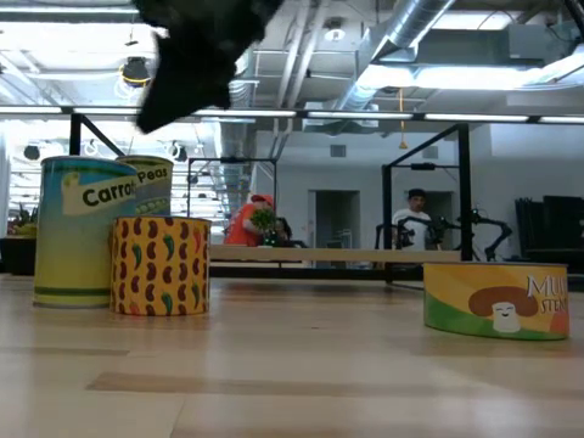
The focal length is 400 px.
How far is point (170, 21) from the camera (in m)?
0.368
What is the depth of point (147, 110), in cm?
33.9
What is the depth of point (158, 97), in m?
0.335
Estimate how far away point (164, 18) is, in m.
0.367
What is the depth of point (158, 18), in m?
0.371
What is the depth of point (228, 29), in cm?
33.1
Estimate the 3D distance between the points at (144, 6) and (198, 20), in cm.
12.8
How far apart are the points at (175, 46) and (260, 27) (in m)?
0.087
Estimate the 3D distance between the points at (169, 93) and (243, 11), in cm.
9.2
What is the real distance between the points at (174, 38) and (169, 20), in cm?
6.8
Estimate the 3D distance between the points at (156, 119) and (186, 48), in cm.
6.5
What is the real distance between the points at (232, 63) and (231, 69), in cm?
1.2
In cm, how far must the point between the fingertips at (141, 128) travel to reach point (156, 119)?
1.9
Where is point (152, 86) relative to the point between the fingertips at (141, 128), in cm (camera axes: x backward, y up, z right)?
2.0, 3.0, 1.4
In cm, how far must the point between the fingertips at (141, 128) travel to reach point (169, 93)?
4.3
